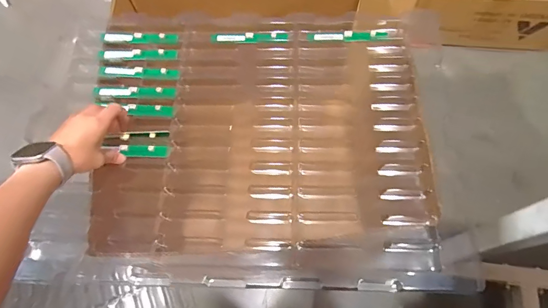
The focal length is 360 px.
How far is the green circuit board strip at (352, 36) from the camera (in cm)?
63.5
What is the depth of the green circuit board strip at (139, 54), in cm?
63.6
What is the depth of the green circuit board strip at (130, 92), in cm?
60.9
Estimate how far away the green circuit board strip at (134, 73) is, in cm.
62.6
